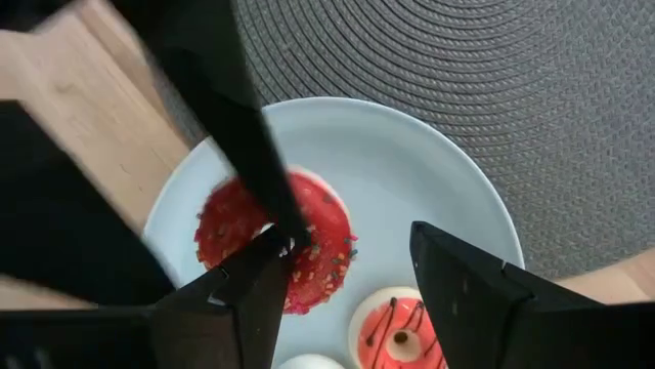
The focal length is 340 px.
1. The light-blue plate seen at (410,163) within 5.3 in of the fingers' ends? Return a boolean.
True
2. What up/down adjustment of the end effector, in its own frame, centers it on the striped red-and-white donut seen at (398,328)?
Down: 0.061 m.
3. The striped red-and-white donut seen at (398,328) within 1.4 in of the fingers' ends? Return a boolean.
False
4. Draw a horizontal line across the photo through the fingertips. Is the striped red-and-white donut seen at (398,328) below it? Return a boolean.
True.
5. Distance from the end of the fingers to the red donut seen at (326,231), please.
0.014 m.
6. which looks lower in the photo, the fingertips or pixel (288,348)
Pixel (288,348).
